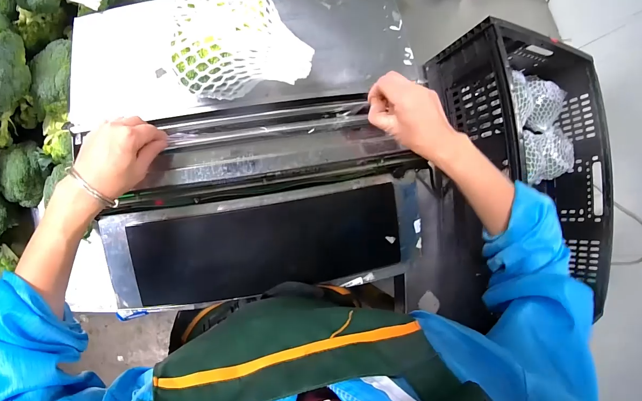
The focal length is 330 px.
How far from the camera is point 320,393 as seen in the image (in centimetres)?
21.4

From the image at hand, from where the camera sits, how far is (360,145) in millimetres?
476

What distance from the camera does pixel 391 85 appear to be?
0.356 m

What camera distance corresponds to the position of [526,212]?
0.303 m

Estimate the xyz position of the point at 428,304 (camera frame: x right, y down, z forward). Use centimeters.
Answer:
(23.0, 21.9, 64.4)

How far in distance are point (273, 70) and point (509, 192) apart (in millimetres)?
286

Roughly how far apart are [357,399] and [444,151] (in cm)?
26.1

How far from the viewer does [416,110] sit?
0.338 metres

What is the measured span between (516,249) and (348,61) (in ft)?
1.039

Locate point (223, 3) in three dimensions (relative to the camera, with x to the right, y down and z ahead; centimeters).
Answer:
(-9.8, -20.8, 29.5)

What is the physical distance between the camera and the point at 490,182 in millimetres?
335

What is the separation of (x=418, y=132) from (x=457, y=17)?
0.645m

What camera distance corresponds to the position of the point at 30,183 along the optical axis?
1.301 feet

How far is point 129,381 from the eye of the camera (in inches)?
9.35

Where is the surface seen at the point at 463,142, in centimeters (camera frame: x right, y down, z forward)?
(16.3, -5.9, 34.6)

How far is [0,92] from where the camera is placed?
259 millimetres
